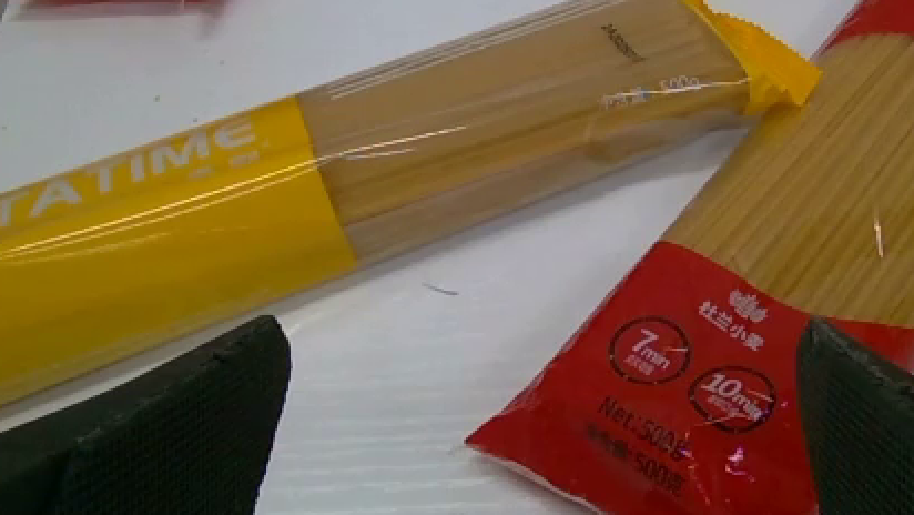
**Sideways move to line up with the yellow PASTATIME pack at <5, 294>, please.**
left: 15.1 centimeters

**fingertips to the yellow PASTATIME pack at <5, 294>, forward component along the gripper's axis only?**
roughly 5.6 centimeters

